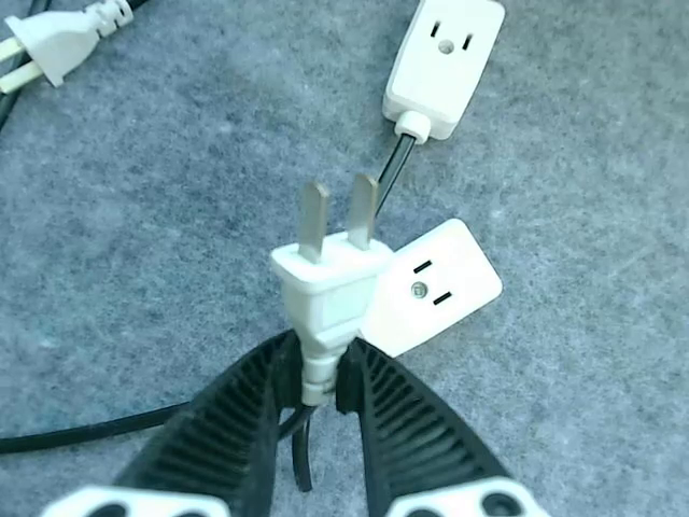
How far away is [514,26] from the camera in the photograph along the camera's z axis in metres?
0.188

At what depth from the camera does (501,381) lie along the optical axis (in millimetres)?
169

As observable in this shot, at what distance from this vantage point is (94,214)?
167 millimetres

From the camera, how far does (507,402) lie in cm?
16.8

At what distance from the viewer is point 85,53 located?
173 mm

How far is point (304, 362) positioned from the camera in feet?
0.392

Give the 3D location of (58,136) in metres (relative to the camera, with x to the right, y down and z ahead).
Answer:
(-0.104, -0.043, 0.170)

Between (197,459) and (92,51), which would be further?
(92,51)

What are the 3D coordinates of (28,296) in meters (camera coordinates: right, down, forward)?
(-0.109, 0.012, 0.162)

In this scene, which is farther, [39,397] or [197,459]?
[39,397]

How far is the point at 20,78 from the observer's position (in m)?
0.164

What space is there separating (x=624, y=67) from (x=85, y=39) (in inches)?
7.86

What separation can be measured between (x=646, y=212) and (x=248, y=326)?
0.151 m

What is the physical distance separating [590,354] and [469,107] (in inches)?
3.92

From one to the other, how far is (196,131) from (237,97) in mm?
19

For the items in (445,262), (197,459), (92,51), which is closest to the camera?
(197,459)

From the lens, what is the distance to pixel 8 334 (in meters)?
0.160
